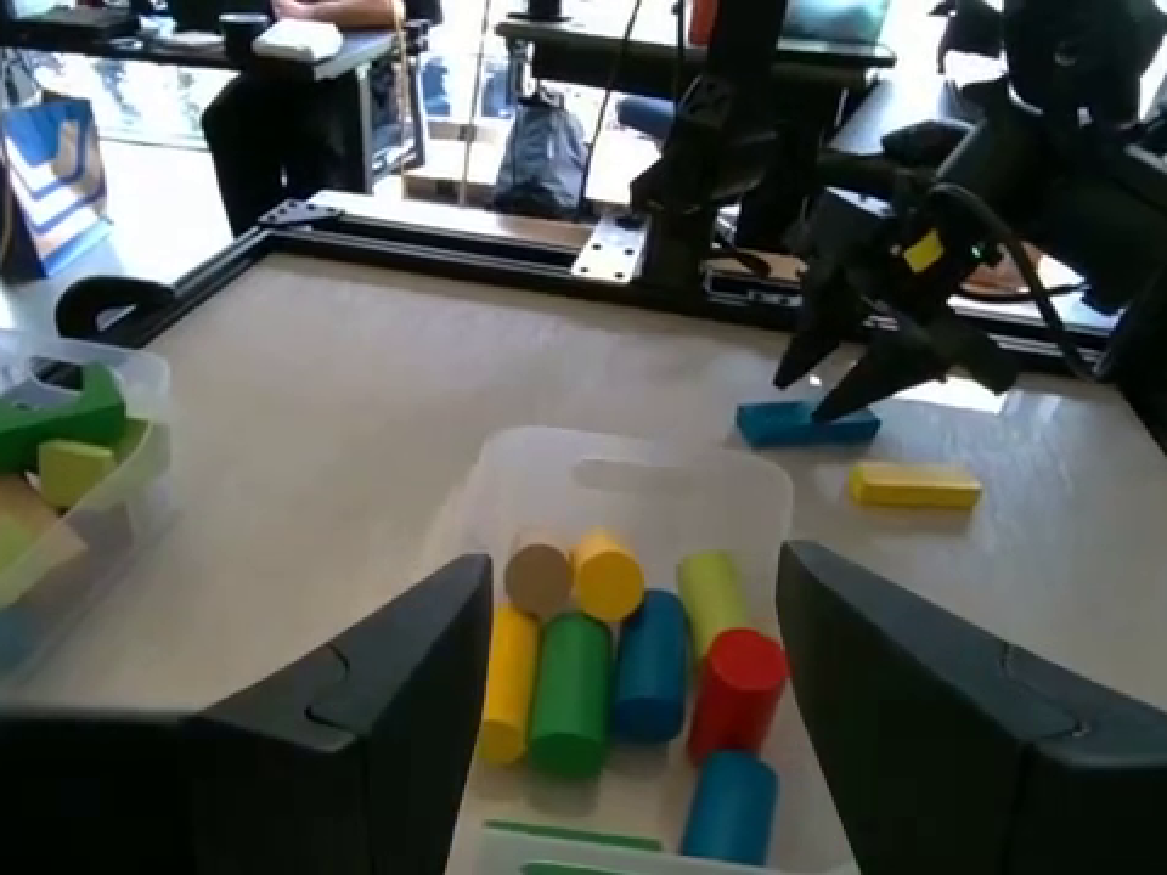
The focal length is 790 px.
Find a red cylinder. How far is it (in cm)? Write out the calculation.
Position in the image: (747, 657)
Edge pixels: (729, 748), (752, 631)
Apparent span = √((752 - 729)² + (748 - 631)²) = 119 px
Real span ≈ 4.4 cm
Distance from the camera = focal length × real span / apparent span = 790 × 4.4 / 119 = 29.2 cm
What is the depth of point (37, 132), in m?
2.55
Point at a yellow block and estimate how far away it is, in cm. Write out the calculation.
Position in the image: (886, 484)
Edge pixels: (849, 482), (980, 488)
Apparent span = √((980 - 849)² + (488 - 482)²) = 131 px
Real span ≈ 7.6 cm
Distance from the camera = focal length × real span / apparent span = 790 × 7.6 / 131 = 45.8 cm
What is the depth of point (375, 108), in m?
2.27
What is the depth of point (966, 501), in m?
0.47
